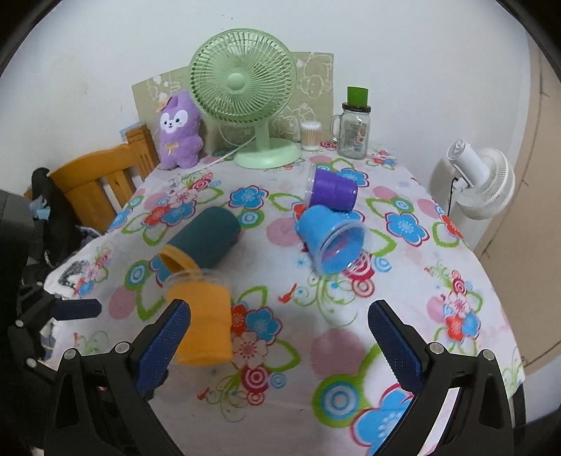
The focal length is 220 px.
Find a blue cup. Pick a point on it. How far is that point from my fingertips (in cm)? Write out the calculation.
Where the fingertips would meet: at (280, 299), depth ≈ 12.9 cm
Blue cup: at (320, 223), depth ≈ 24.4 cm
Forward = object depth - fingertip depth = 24.4 - 12.9 = 11.5 cm
Right of the fingertips ≈ 4.6 cm
Down from the fingertips ≈ -5.5 cm
Distance = √(forward² + right² + down²) = √(11.5² + 4.6² + (-5.5)²) = 13.6 cm
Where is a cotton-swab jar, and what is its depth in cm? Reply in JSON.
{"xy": [310, 130], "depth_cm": 50.6}
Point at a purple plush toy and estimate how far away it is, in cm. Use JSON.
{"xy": [180, 140], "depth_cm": 48.0}
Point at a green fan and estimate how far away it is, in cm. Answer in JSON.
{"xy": [242, 72], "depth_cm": 29.3}
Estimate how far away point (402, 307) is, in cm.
21.8
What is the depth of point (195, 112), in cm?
46.8
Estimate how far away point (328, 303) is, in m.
0.234
